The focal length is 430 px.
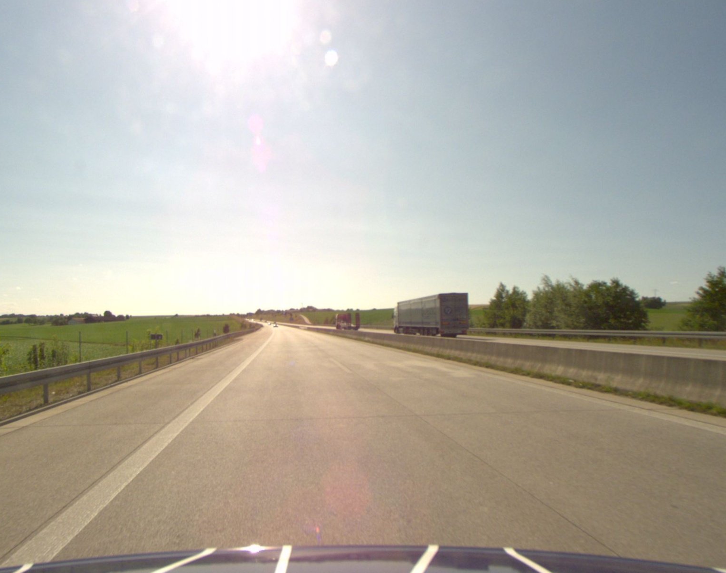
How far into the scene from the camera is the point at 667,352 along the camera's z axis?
21.9 meters

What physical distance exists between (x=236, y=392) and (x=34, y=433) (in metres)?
4.68

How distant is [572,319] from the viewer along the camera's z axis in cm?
3816

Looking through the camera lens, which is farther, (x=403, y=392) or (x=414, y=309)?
(x=414, y=309)

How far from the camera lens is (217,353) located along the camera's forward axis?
2511cm

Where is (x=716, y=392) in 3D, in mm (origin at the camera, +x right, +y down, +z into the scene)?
(5412, 1718, 7731)

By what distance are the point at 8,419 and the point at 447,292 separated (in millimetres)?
33859

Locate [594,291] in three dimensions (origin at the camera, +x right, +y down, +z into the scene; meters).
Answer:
(18.17, 0.68, 39.07)

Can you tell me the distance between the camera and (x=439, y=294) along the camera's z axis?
3978cm

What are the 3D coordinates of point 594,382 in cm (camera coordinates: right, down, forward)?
(488, 214, 1026)

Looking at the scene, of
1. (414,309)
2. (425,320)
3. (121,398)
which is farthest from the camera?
(414,309)

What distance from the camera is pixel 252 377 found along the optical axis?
13.2 meters

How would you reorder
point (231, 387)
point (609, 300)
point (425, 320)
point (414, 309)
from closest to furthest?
point (231, 387) → point (609, 300) → point (425, 320) → point (414, 309)

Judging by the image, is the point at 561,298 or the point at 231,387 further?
the point at 561,298

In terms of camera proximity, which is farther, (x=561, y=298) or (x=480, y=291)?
(x=561, y=298)

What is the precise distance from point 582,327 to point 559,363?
28456mm

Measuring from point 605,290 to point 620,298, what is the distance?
219 centimetres

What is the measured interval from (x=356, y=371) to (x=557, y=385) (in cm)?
600

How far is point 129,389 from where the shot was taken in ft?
35.3

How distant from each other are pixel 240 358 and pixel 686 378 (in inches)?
667

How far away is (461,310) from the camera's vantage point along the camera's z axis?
37.7 metres

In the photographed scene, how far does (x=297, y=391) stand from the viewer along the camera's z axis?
10.5 metres

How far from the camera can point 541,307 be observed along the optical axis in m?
43.7
